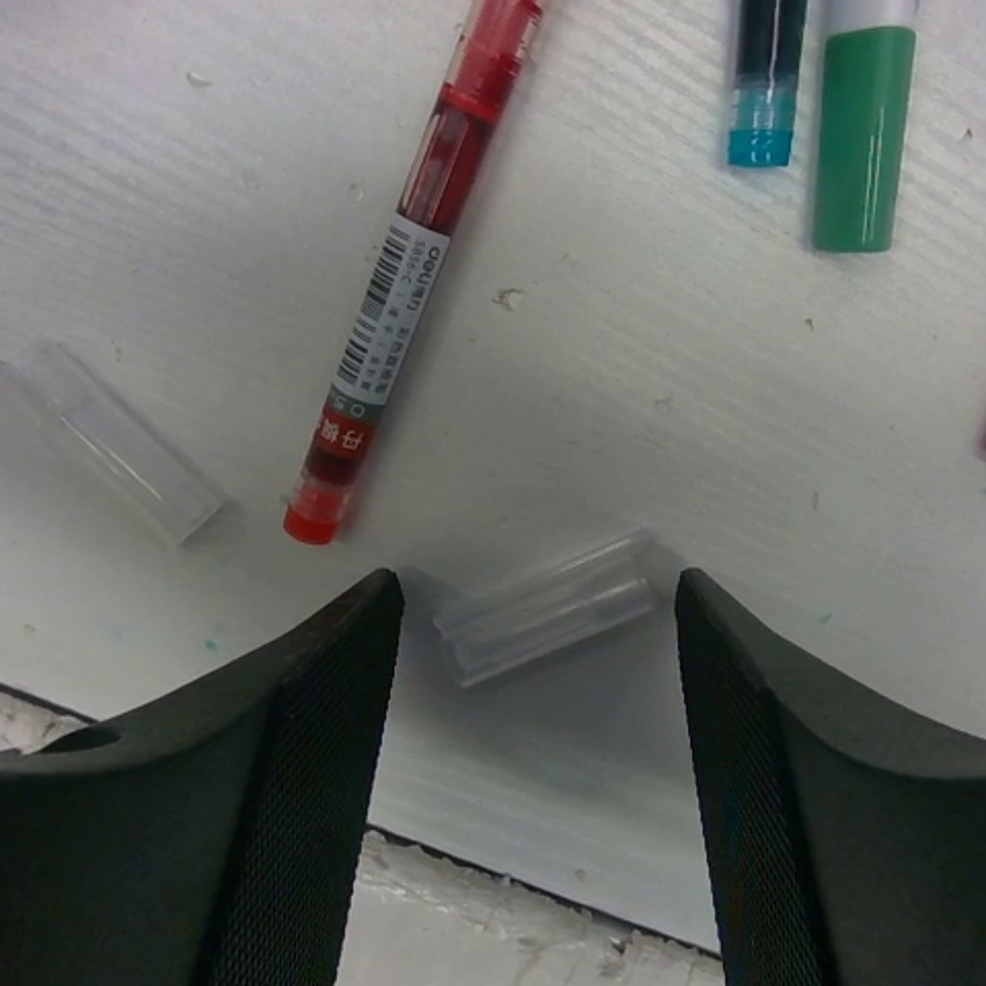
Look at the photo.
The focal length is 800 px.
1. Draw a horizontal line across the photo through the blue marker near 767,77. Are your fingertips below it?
yes
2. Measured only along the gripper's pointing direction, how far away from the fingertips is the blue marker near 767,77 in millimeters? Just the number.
41
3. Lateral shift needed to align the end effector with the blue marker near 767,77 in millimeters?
right 37
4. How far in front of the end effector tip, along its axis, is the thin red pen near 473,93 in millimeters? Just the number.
41
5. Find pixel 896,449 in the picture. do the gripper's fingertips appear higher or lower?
lower
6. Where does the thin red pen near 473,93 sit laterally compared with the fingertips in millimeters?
left 6
